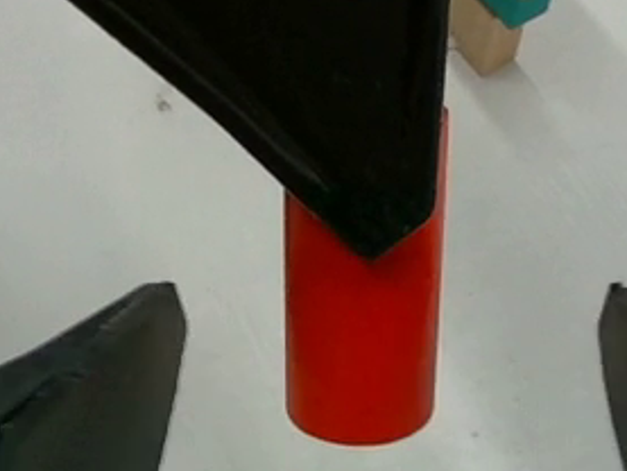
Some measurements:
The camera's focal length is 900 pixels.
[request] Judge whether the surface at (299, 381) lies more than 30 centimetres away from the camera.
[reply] No.
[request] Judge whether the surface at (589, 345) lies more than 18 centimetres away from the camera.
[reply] Yes.
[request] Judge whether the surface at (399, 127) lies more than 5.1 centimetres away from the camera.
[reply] Yes.
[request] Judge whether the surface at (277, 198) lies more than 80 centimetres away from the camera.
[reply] No.
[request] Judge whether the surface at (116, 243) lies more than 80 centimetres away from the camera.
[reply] No.
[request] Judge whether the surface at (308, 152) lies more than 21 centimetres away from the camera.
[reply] No.
